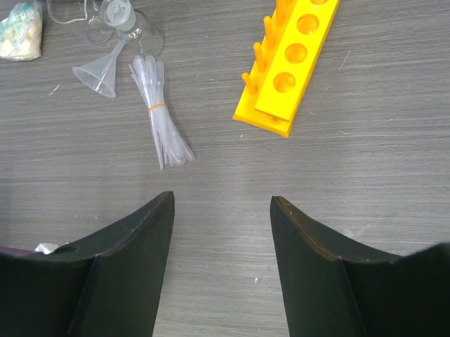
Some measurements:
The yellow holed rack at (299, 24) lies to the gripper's right.
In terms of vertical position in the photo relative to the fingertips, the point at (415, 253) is further down.
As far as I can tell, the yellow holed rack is 11.1 in from the camera.
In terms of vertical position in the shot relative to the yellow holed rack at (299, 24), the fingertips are further down.
